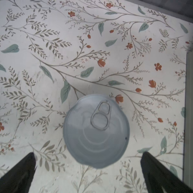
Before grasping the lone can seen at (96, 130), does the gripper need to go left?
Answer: No
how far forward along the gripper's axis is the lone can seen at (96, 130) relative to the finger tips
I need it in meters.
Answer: 0.031 m
